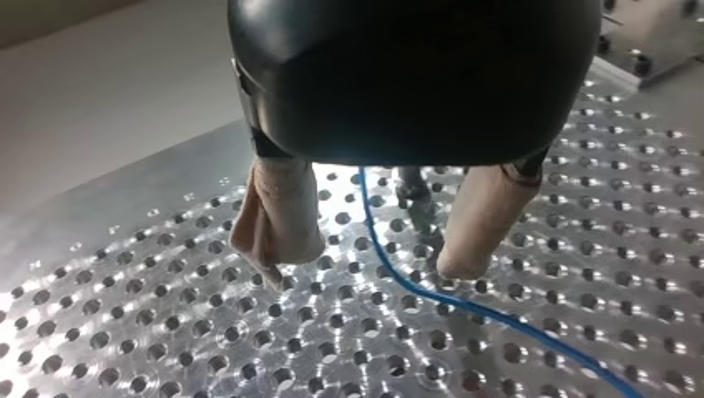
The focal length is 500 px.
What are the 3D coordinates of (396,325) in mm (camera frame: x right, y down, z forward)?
(16, 46, 207)

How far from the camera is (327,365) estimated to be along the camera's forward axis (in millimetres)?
199

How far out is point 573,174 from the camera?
25.3 centimetres

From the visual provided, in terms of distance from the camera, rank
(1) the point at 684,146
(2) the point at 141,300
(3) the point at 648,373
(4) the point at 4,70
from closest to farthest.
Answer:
1. (3) the point at 648,373
2. (2) the point at 141,300
3. (1) the point at 684,146
4. (4) the point at 4,70

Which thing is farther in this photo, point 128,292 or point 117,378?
point 128,292

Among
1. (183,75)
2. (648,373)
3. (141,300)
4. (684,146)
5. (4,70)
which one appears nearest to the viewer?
(648,373)

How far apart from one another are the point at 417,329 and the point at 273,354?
0.06 m

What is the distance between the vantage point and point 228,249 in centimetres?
24.5

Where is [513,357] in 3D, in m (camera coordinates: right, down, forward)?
(0.059, 0.054, 0.193)

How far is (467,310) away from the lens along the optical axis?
8.20 inches

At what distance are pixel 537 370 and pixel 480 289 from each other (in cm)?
4.0

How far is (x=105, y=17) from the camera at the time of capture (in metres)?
2.07

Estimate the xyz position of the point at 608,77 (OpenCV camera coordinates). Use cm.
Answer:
(15.0, -8.2, 30.3)

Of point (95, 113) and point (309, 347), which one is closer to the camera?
point (309, 347)

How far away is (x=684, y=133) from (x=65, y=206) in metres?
0.33

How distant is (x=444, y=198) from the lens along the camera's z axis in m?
0.25

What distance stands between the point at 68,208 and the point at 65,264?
42mm

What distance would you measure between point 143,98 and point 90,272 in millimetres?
1542

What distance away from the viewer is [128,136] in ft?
4.89

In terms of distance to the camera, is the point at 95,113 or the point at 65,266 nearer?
the point at 65,266

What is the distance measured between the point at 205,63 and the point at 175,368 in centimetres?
170.0

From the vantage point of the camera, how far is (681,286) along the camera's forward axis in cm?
20.5

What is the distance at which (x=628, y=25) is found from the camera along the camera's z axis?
33.5 centimetres
